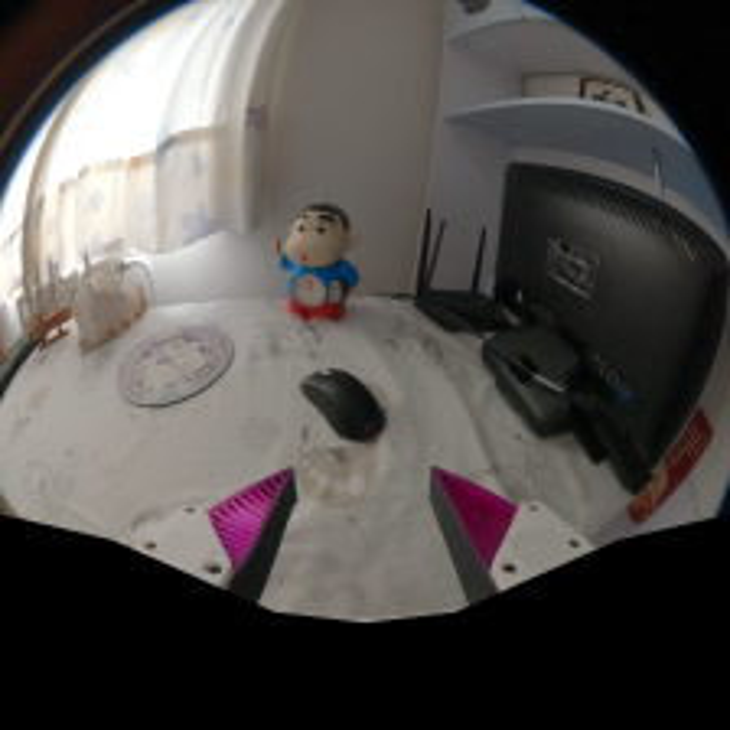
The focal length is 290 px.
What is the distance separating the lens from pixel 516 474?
29.6cm

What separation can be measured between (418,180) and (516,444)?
0.739m

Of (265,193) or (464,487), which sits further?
(265,193)

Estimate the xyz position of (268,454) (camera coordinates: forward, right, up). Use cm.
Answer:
(29.0, -10.6, -10.0)

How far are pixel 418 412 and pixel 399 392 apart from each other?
0.144 ft

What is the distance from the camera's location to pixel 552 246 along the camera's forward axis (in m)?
0.332

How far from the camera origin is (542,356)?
14.57 inches

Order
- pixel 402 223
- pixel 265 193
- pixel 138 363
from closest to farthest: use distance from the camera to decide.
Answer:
pixel 138 363 < pixel 265 193 < pixel 402 223

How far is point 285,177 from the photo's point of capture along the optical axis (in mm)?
648

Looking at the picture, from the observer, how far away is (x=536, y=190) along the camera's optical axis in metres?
0.340

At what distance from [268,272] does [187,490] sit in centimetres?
71.1

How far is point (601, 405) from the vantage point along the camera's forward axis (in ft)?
0.935

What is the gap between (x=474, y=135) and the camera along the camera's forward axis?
58.6 centimetres

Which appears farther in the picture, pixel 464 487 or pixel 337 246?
pixel 337 246

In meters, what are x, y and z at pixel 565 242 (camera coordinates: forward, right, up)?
(0.303, 0.286, 0.173)

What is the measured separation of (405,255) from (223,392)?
684 millimetres

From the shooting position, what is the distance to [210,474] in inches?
9.97

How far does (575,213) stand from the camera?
27.1 cm

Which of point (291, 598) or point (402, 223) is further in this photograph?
point (402, 223)

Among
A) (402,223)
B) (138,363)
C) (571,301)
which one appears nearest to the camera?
(571,301)

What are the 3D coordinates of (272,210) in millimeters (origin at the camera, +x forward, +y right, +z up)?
(697, -266, 438)

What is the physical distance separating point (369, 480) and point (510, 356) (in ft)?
0.928

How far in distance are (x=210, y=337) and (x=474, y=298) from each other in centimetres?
58.7
